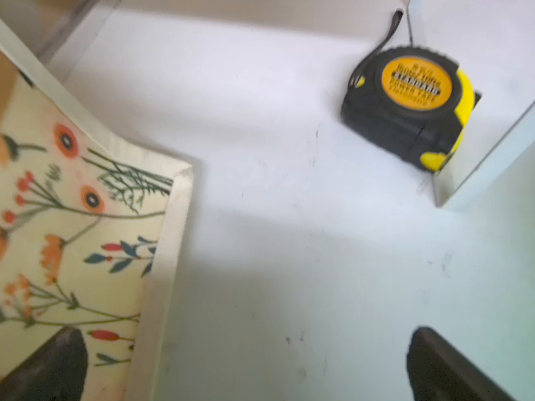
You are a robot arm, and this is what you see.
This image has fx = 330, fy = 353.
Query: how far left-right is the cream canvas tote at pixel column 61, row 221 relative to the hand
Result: 0.070 metres to the left.
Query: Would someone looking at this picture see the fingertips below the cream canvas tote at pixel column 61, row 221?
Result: Yes.
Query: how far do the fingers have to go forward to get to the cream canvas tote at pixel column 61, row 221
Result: 0.041 metres.
